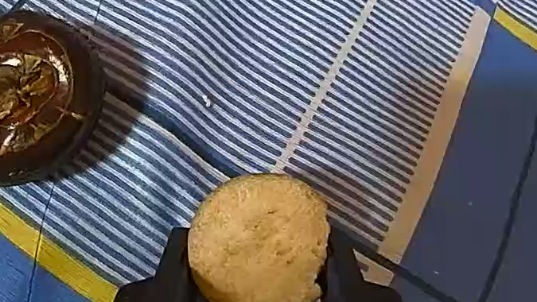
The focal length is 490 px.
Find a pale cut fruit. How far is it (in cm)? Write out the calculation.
Location: (259, 245)
Edges: (188, 247), (327, 247)
Apparent size = 327 - 188 = 139 px
Real size ~ 3.1 cm
Distance = focal length * real size / apparent size = 490 * 3.1 / 139 = 10.9 cm
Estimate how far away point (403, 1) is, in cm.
16.7
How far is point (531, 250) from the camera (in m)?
0.143
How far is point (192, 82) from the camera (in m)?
0.141
